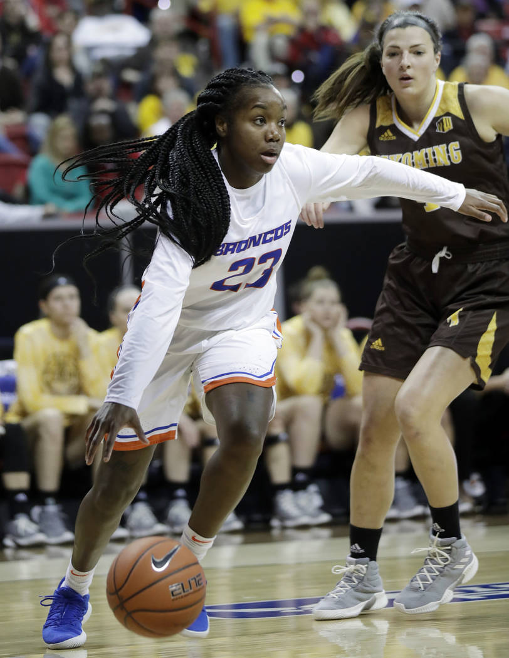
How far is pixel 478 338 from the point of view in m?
7.08

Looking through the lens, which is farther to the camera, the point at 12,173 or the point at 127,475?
the point at 12,173

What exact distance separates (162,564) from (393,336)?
1.97 meters

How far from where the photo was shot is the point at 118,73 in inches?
792

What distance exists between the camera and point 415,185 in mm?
6469

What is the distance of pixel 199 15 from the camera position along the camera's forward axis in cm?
2220

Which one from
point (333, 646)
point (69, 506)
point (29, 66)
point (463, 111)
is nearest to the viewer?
point (333, 646)

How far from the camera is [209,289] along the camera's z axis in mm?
6332

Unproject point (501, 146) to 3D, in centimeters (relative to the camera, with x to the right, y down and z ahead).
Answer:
(94, -70, 741)

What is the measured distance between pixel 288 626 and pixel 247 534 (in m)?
5.50

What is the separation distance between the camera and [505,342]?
7367mm

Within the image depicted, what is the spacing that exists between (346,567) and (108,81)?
11463mm

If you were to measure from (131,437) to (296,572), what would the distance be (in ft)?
10.5

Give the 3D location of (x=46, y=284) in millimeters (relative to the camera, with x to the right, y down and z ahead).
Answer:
(-1355, -287, 12609)

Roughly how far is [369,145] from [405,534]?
4.47 metres

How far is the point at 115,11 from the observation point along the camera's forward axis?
2234cm

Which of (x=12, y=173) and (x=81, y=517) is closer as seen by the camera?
(x=81, y=517)

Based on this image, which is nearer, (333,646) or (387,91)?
(333,646)

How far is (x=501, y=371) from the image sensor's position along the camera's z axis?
14.5 m

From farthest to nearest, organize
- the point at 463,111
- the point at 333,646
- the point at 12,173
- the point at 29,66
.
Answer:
the point at 29,66
the point at 12,173
the point at 463,111
the point at 333,646

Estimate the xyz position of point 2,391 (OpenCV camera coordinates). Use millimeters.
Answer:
(-1702, 425, 13078)

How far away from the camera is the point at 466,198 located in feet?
21.8

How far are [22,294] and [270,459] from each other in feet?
7.44
